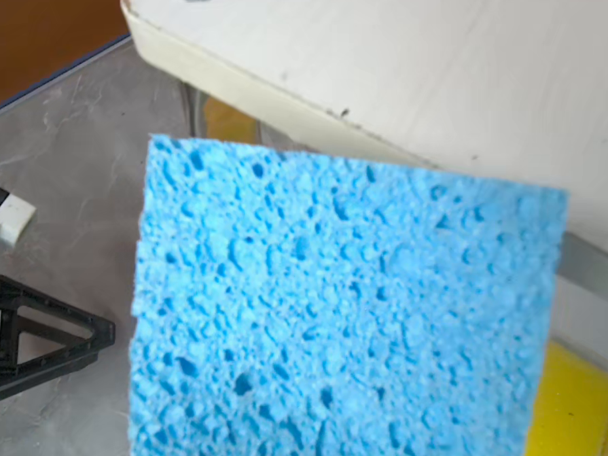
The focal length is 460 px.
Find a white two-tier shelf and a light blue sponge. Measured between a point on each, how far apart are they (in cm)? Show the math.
White two-tier shelf: pixel (527, 13), depth ~ 13.9 cm
Light blue sponge: pixel (336, 365), depth ~ 8.1 cm
Offset across the image ~ 10.7 cm
Depth offset = 13.9 - 8.1 = 5.8 cm
Distance = sqrt(offset across the image**2 + depth offset**2) = sqrt(10.7**2 + 5.8**2) = 12.2 cm
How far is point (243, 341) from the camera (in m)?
0.083
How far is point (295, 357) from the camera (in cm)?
8.2
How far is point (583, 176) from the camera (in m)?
0.116
